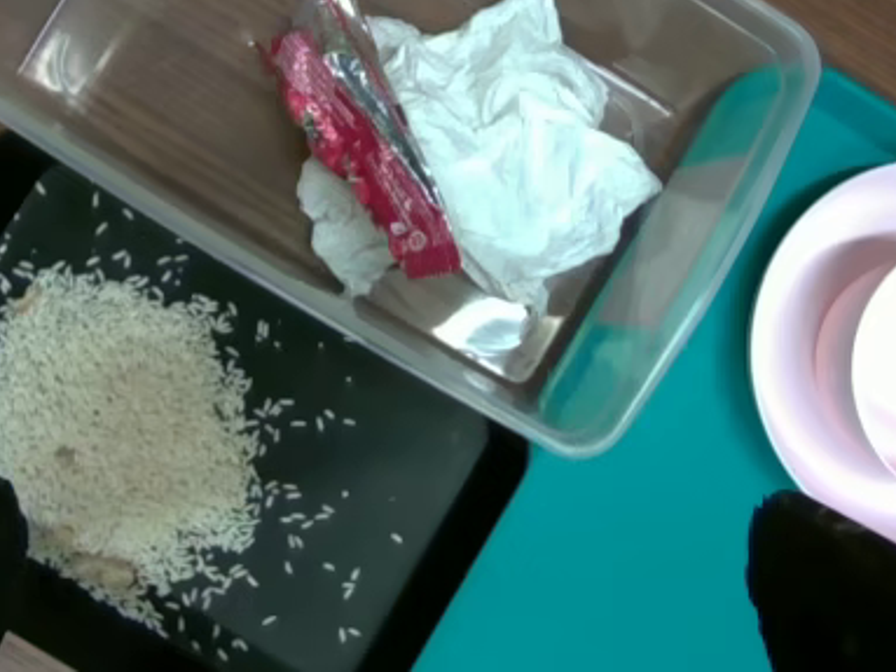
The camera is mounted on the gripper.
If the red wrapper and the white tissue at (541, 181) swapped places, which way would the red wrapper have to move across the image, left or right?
right
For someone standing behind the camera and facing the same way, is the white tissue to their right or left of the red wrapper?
right
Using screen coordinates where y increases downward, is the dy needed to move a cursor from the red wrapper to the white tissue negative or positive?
positive
